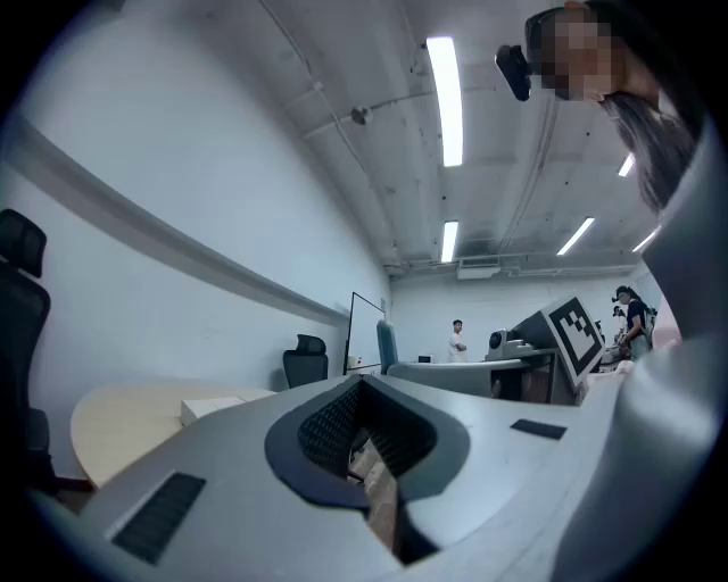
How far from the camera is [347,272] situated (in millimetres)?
2292

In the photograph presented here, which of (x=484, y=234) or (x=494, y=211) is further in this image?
(x=484, y=234)

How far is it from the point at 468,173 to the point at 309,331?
9.670ft

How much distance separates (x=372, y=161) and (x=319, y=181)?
795 millimetres

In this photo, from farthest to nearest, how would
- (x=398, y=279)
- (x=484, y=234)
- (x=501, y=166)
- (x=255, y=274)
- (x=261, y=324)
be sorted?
(x=398, y=279) → (x=484, y=234) → (x=501, y=166) → (x=261, y=324) → (x=255, y=274)

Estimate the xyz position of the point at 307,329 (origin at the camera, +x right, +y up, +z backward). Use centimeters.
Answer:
(-56.0, -43.6, -169.5)

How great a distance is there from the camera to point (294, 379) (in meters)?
1.166

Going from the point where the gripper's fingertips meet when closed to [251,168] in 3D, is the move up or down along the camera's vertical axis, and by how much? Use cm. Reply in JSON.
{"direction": "up", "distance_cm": 88.8}

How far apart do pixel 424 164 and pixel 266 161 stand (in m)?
1.900

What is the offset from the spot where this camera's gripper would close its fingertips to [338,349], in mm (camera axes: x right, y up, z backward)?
(-326, -791, -2105)

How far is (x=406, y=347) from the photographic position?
3997 mm

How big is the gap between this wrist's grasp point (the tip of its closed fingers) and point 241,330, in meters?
1.275

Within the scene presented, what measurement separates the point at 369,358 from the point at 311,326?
95.1 cm

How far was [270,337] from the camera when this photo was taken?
1.255 m

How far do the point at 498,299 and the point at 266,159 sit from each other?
522.7 cm

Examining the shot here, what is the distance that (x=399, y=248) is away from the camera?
3.679 metres

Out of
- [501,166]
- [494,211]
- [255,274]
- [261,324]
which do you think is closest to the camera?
[255,274]

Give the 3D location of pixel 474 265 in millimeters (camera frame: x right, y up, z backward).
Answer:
(2609, 497, -3546)

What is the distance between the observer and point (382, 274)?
12.995 ft

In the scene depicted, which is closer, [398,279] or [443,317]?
[443,317]

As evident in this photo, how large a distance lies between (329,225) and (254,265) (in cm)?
113.2

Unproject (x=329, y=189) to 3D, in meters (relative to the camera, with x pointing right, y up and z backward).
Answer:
(-0.408, 1.219, -1.953)

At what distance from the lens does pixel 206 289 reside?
32.44 inches

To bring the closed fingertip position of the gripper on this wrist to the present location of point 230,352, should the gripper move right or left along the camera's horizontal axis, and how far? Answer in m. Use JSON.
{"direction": "left", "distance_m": 0.878}

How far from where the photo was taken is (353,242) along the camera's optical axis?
253.7 cm

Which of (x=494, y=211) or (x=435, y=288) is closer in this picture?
(x=494, y=211)

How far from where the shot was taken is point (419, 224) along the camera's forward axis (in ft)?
9.777
